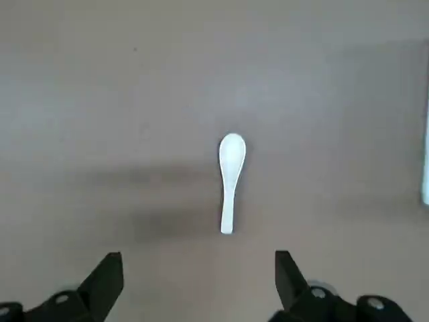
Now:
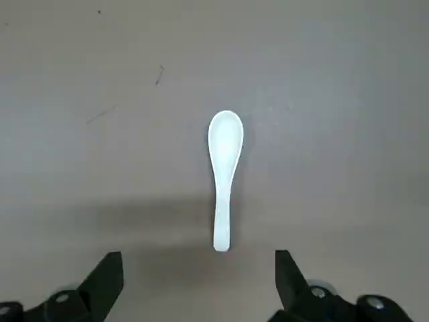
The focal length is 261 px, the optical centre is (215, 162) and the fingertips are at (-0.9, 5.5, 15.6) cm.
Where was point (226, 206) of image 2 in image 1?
[231, 205]
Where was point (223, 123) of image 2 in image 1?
[231, 143]
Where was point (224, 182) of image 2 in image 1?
[230, 187]
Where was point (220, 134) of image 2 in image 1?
[229, 152]
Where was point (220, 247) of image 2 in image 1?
[226, 230]
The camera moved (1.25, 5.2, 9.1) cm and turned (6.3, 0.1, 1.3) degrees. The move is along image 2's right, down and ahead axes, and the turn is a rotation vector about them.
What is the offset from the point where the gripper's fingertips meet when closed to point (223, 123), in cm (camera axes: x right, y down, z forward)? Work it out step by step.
In image 1: (231, 143)
Lens distortion: small
With the camera's turn undone = (231, 143) rotated by (-6.3, -0.1, -1.3) degrees = (230, 171)
Disparity in y = 171 − 123 = 48 px
Pixels from centre = 171 − 162 = 9 px
Depth = (focal length × move down − pixels from centre × move ahead) ÷ disparity = (261 × 5.2 − 9 × 9.1) ÷ 48 = (1357.2 − 81.9) ÷ 48 = 1275.3 ÷ 48 = 26.6 cm
Right of the camera = (x − centre x) × depth ÷ focal length = (223 − 215) × 26.6 ÷ 261 = 0.8 cm
Down from the camera = (y − centre y) × depth ÷ focal length = (123 − 162) × 26.6 ÷ 261 = -4.0 cm
Offset = (right, down, depth) − fingertips = (0.8, -4.0, 26.6) − (-0.9, 5.5, 15.6) = (1.7, -9.5, 11.0) cm
Between the fingers? no
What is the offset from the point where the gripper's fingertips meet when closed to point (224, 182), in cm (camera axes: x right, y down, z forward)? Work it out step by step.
In image 1: (230, 187)
Lens distortion: small
With the camera's turn undone = (230, 187) rotated by (-6.3, -0.1, -1.3) degrees = (231, 216)
Disparity in y = 216 − 182 = 34 px
Pixels from centre = 216 − 162 = 54 px
Depth = (focal length × move down − pixels from centre × move ahead) ÷ disparity = (261 × 5.2 − 54 × 9.1) ÷ 34 = (1357.2 − 491.4) ÷ 34 = 865.8 ÷ 34 = 25.5 cm
Right of the camera = (x − centre x) × depth ÷ focal length = (224 − 215) × 25.5 ÷ 261 = 0.9 cm
Down from the camera = (y − centre y) × depth ÷ focal length = (182 − 162) × 25.5 ÷ 261 = 2.0 cm
Offset = (right, down, depth) − fingertips = (0.9, 2.0, 25.5) − (-0.9, 5.5, 15.6) = (1.8, -3.5, 9.9) cm
Between the fingers? no
